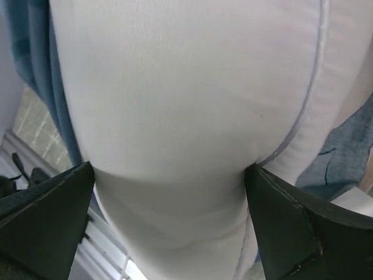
Measured from the camera, the pillow at (179, 97) is 0.107 meters away.
I need to move sideways to line up with the pillow at (179, 97), and the move is 0.006 meters to the right.
